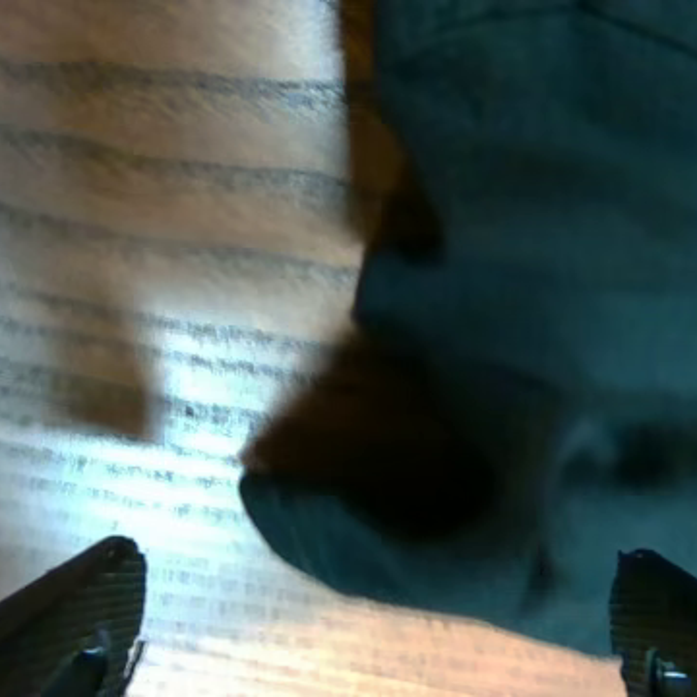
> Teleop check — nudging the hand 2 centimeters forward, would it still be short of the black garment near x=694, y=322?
Yes
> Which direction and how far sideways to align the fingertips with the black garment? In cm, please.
Looks like 6 centimeters right.
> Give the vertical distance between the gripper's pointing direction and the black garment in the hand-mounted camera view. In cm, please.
Around 2 centimeters up, I think.
